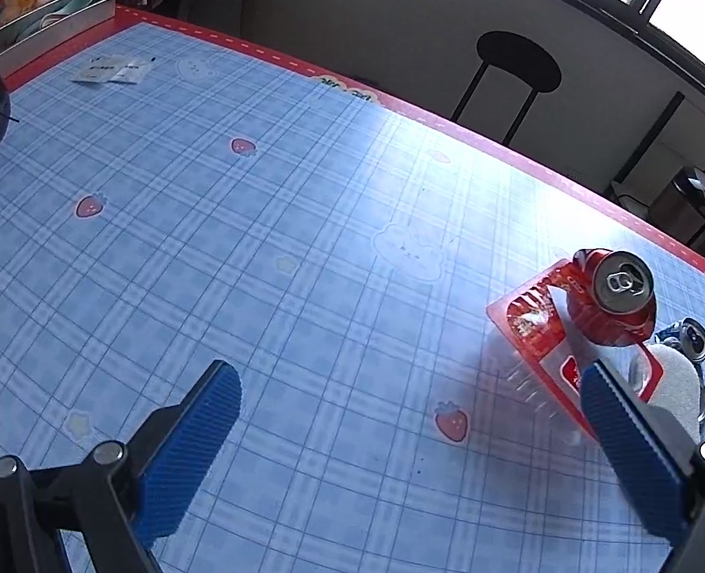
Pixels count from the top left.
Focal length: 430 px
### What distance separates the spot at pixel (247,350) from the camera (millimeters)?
The estimated depth of the spot at pixel (247,350) from the camera is 271 mm.

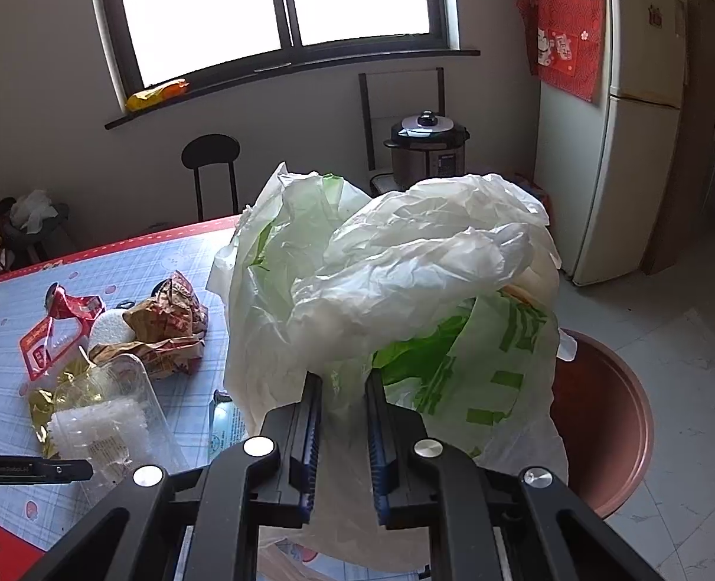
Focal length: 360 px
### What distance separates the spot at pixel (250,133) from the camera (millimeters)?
The estimated depth of the spot at pixel (250,133) from the camera is 1314 mm.

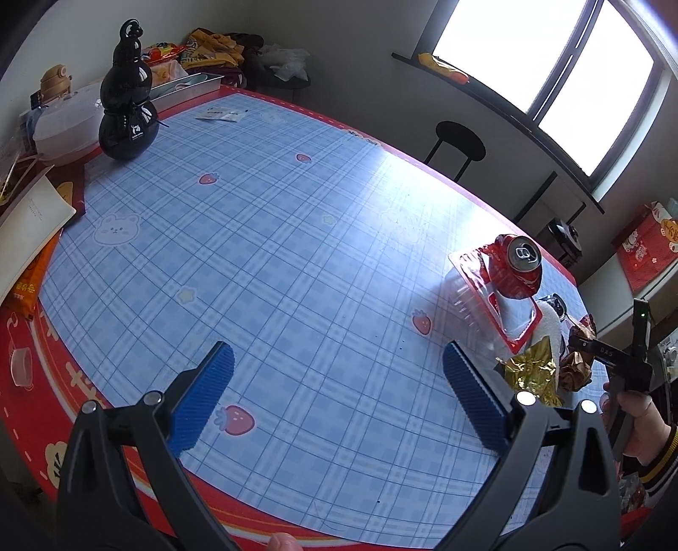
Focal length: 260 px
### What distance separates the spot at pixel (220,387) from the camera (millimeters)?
The estimated depth of the spot at pixel (220,387) from the camera is 91 mm.

